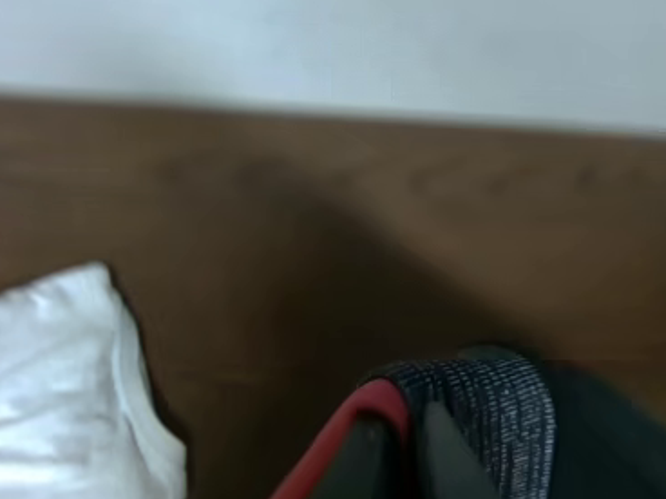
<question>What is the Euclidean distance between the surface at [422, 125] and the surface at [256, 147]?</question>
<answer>~22.3 centimetres.</answer>
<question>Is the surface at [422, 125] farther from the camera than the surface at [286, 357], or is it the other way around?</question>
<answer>The surface at [422, 125].</answer>
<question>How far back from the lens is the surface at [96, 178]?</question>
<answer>~66.4 centimetres.</answer>
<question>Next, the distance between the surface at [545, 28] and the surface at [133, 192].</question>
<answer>~50.2 centimetres.</answer>
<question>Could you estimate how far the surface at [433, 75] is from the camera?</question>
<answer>~71.0 centimetres.</answer>
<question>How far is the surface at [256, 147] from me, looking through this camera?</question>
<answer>~71.3 centimetres.</answer>
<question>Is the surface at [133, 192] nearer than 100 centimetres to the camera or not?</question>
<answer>Yes.</answer>
